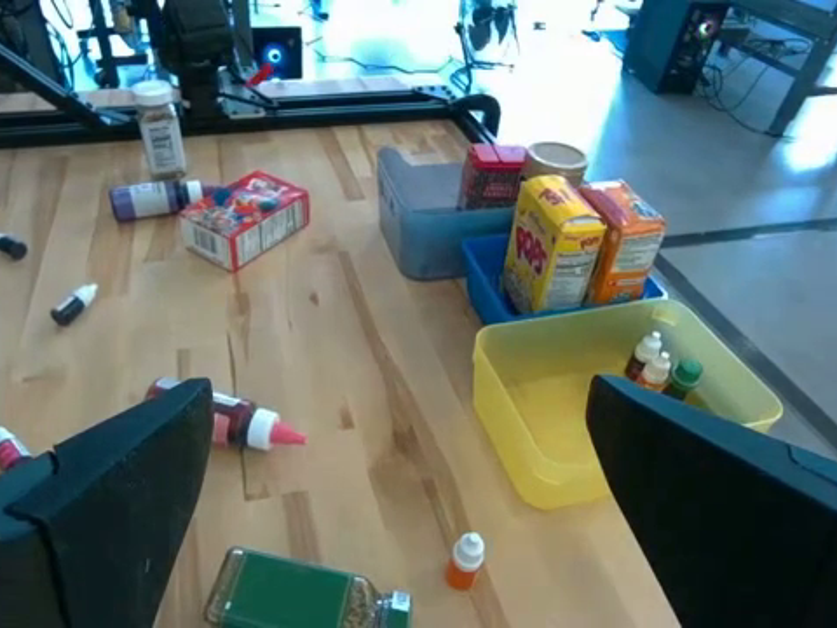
gripper pushed 20 in where it points... still short of the yellow cereal box located at (557, 241)? Return a boolean. false
Would the yellow bin located at (541, 356) remain out ahead of the end effector after it moves 20 in forward? Return a boolean. false
In this picture, the green bottle located at (687, 372) is left of the gripper or right? right
